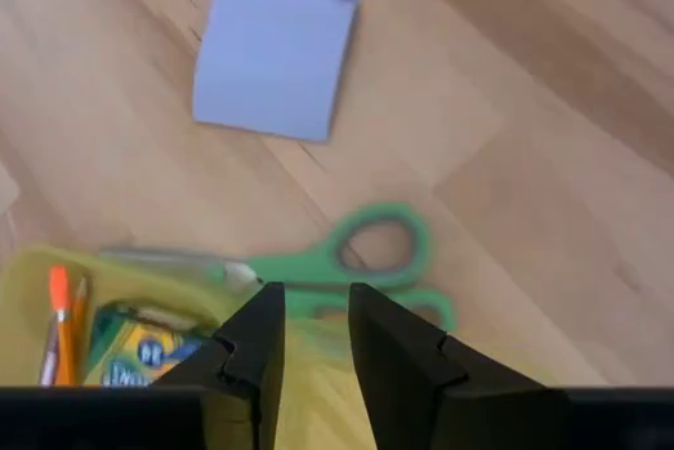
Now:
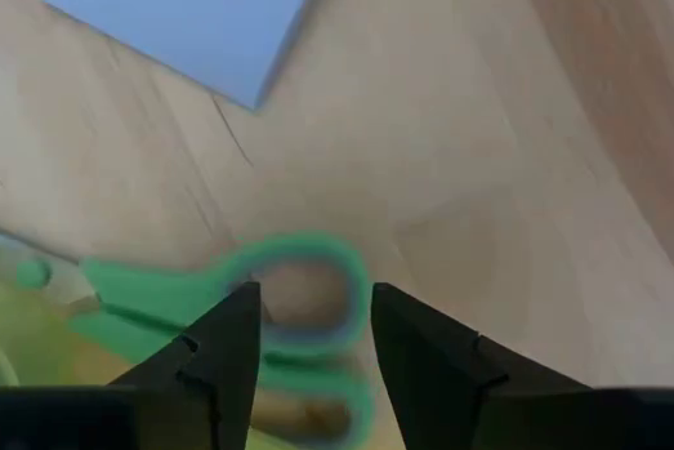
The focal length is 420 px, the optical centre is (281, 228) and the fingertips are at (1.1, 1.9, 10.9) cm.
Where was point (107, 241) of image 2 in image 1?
[256, 244]
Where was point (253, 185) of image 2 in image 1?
[335, 186]
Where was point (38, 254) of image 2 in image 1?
[218, 264]
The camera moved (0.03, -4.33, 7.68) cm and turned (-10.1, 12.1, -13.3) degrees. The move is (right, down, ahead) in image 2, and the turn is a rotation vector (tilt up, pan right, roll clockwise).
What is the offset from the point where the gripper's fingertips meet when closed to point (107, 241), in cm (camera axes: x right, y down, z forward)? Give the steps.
In image 1: (256, 244)
Lens distortion: small
Corrected for the turn = (256, 244) rotated by (10.1, -12.1, 13.3) degrees = (170, 152)
Disparity in y = 152 - 241 = -89 px
Pixels from centre = 152 - 228 = -76 px
Depth = (focal length * move down - pixels from centre * move ahead) / disparity = (420 * (-4.33) - (-76) * 7.68) / (-89) = (-1818.6 - (-583.68)) / (-89) = -1234.92 / (-89) = 13.9 cm
Right of the camera = (x - centre x) * depth / focal length = (107 - 281) * 13.9 / 420 = -5.8 cm
Down from the camera = (y - centre y) * depth / focal length = (241 - 228) * 13.9 / 420 = 0.4 cm
Offset = (right, down, depth) - fingertips = (-5.8, 0.4, 13.9) - (1.1, 1.9, 10.9) = (-6.9, -1.5, 3.0) cm
Between the fingers? no
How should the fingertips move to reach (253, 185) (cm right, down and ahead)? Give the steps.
In image 1: (335, 186)
Lens distortion: small
Corrected for the turn = (335, 186) rotated by (10.1, -12.1, 13.3) degrees = (264, 114)
Disparity in y = 114 - 185 = -71 px
Pixels from centre = 114 - 228 = -114 px
Depth = (focal length * move down - pixels from centre * move ahead) / disparity = (420 * (-4.33) - (-114) * 7.68) / (-71) = (-1818.6 - (-875.52)) / (-71) = -943.08 / (-71) = 13.3 cm
Right of the camera = (x - centre x) * depth / focal length = (253 - 281) * 13.3 / 420 = -0.9 cm
Down from the camera = (y - centre y) * depth / focal length = (185 - 228) * 13.3 / 420 = -1.4 cm
Offset = (right, down, depth) - fingertips = (-0.9, -1.4, 13.3) - (1.1, 1.9, 10.9) = (-2.0, -3.3, 2.4) cm
Between the fingers? no
